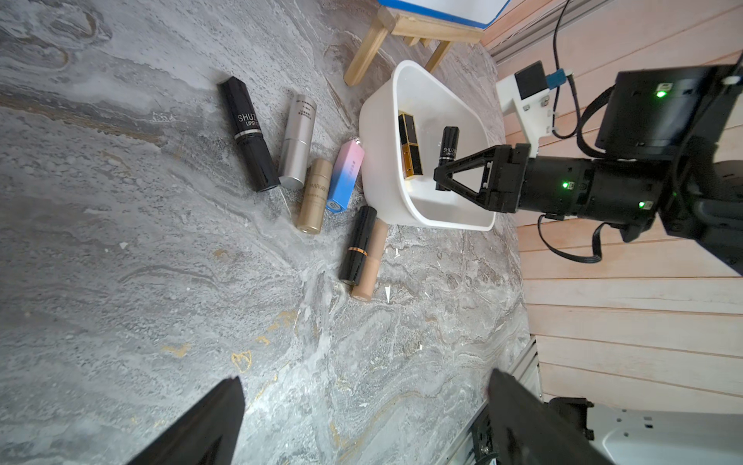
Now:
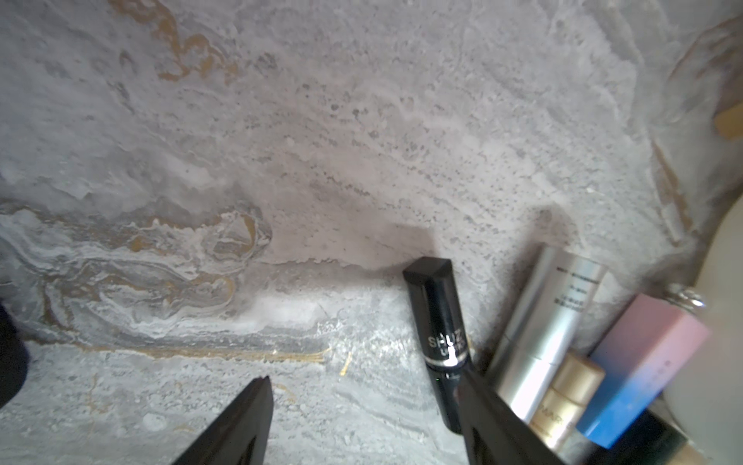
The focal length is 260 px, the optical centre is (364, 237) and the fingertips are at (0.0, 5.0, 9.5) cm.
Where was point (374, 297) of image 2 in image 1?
[198, 106]
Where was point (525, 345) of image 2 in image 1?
[293, 136]
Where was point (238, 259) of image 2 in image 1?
[76, 40]
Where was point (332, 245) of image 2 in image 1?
[163, 61]
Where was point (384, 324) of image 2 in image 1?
[207, 127]
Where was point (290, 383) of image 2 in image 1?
[125, 156]
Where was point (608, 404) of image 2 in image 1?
[338, 180]
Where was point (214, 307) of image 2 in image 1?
[43, 68]
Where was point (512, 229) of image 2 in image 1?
[276, 94]
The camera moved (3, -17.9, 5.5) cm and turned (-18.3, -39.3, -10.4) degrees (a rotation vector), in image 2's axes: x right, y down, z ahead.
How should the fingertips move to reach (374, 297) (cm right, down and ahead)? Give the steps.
In image 1: (198, 106)
Lens distortion: small
Corrected for the turn = (198, 106) rotated by (18.3, 39.3, 10.4) degrees = (417, -7)
Disparity in y = -7 - 297 = -304 px
Pixels from centre = -7 - 237 = -244 px
Depth = (focal length × move down - pixels from centre × move ahead) / disparity = (260 × (-17.9) - (-244) × 5.5) / (-304) = (-4654 - (-1342)) / (-304) = -3312 / (-304) = 10.9 cm
Right of the camera ≈ 0.4 cm
Down from the camera ≈ 2.3 cm
Offset = (right, down, depth) - fingertips = (0.4, 2.3, 10.9) - (0.0, 5.0, 9.5) = (0.4, -2.7, 1.4) cm
Would the fingertips close on that exact spot? no
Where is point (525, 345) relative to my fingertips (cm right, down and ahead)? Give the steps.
In image 1: (293, 136)
Lens distortion: small
Corrected for the turn = (293, 136) rotated by (18.3, 39.3, 10.4) degrees = (523, 8)
Disparity in y = 8 - 345 = -337 px
Pixels from centre = 8 - 237 = -229 px
Depth = (focal length × move down - pixels from centre × move ahead) / disparity = (260 × (-17.9) - (-229) × 5.5) / (-337) = (-4654 - (-1259.5)) / (-337) = -3394.5 / (-337) = 10.1 cm
Right of the camera ≈ 6.3 cm
Down from the camera ≈ 3.9 cm
Offset = (right, down, depth) - fingertips = (6.3, 3.9, 10.1) - (0.0, 5.0, 9.5) = (6.3, -1.1, 0.6) cm
Would the fingertips close on that exact spot? no
